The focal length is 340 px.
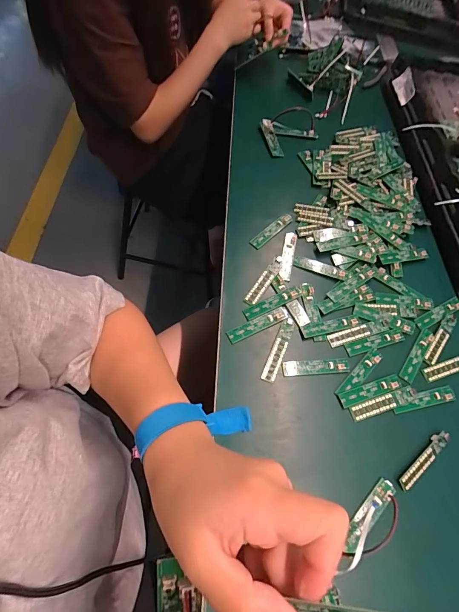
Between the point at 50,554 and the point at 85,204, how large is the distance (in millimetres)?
1445

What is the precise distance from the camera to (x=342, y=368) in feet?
1.359

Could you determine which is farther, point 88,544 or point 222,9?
point 222,9

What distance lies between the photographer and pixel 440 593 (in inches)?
13.18

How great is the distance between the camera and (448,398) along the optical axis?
1.340 ft

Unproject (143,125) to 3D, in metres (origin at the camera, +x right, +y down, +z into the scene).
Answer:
(-0.163, -0.343, 0.637)

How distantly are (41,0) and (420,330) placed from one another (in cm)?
72.8

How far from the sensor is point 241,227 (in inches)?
19.87

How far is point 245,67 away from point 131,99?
0.267 meters

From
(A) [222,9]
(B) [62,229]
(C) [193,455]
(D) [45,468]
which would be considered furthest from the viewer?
(B) [62,229]

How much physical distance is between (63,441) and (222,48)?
690 mm

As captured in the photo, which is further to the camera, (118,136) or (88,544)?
(118,136)

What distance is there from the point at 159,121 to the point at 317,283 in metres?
0.453

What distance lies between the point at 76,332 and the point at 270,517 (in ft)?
0.655

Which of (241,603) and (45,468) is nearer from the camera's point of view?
(241,603)

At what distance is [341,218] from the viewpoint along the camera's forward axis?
0.520 meters

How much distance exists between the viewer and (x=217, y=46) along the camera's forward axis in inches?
23.39

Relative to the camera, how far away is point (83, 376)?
0.965 ft

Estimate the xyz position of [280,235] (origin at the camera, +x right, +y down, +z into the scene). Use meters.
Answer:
(0.078, -0.106, 0.508)

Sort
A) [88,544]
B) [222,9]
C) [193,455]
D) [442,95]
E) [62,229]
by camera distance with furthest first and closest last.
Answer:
[62,229], [442,95], [222,9], [88,544], [193,455]

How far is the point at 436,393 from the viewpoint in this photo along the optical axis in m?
0.414

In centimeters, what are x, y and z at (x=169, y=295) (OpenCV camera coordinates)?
(-21.8, -3.8, 122.2)

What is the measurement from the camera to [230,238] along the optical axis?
0.485 meters
